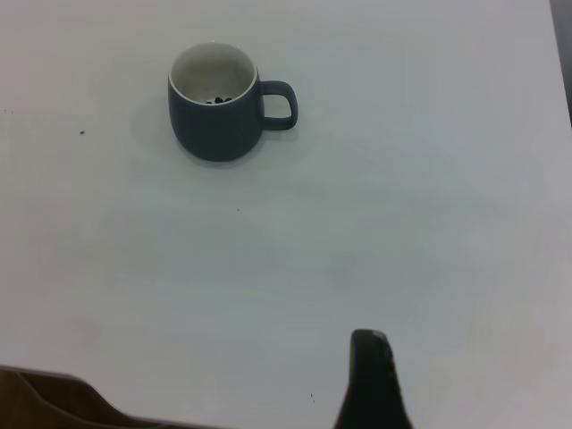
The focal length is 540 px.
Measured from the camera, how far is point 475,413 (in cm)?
44.3

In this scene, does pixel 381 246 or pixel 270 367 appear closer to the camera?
pixel 270 367

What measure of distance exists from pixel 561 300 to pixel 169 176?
0.385 metres

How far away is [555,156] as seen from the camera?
56.6 centimetres

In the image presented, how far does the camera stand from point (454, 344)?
18.49 inches

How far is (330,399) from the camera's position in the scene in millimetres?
447

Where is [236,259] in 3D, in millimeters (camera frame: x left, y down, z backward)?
(42, 38, -506)

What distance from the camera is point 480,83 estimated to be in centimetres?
61.2

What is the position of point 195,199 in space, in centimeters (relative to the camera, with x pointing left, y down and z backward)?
(8.5, -1.9, -53.5)

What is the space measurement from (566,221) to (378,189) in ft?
0.593

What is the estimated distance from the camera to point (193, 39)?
63.5 cm

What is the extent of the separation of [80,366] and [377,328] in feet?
0.832

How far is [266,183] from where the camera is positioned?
54.5 centimetres

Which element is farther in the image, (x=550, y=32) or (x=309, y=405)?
(x=550, y=32)

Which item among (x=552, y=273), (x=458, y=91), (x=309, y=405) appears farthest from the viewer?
(x=458, y=91)

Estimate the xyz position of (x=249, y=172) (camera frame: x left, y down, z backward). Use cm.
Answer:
(3.2, -4.8, -55.1)

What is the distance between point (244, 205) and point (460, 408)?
26.3 cm

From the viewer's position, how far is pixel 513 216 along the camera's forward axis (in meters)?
0.532

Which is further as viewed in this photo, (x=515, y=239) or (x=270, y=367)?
(x=515, y=239)

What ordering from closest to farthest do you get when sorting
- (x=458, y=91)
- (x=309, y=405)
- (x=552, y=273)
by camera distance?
(x=309, y=405)
(x=552, y=273)
(x=458, y=91)

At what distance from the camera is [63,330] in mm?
472

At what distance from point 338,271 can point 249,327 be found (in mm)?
96

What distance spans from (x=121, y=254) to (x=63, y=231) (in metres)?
0.063
